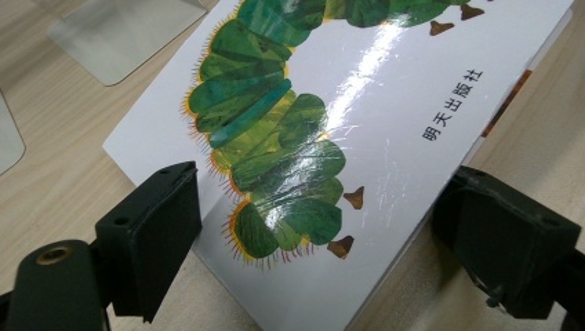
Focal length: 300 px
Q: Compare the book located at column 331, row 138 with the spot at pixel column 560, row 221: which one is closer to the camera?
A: The spot at pixel column 560, row 221 is closer.
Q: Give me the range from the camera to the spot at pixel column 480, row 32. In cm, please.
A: Around 8.2 centimeters.
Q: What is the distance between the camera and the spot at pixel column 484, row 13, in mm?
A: Around 83 millimeters.
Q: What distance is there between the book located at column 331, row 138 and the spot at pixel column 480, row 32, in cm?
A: They're about 5.0 centimeters apart.
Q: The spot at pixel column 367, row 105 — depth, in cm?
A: About 8.6 centimeters.
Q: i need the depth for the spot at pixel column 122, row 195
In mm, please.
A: Maybe 141 millimeters.
